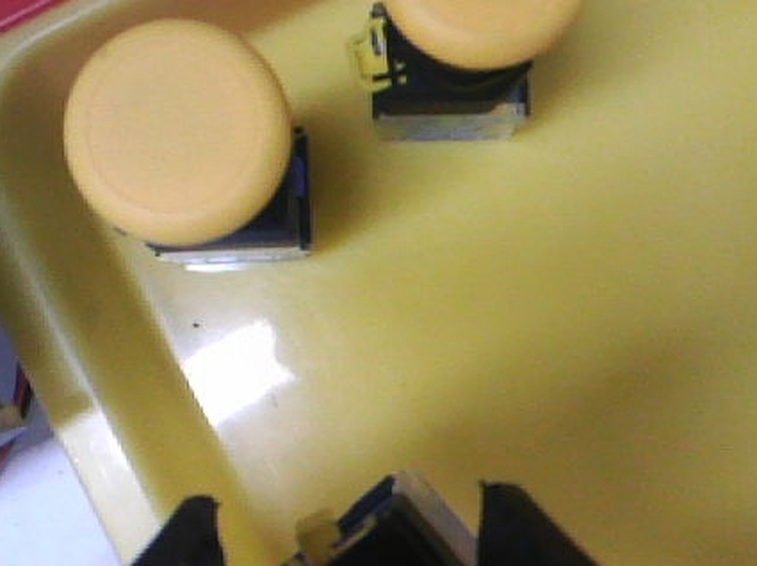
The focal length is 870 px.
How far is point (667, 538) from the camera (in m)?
0.218
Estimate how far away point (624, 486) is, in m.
0.219
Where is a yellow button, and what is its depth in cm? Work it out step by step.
Location: (177, 114)
Endpoints: (65, 132), (291, 132)
Size in the image = 291 - 65 = 226 px
Physical size ≈ 3.8 cm
Distance = focal length * physical size / size in the image = 870 * 3.8 / 226 = 14.6 cm
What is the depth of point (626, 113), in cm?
22.3
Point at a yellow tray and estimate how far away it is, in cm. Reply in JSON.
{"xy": [636, 310], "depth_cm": 22.1}
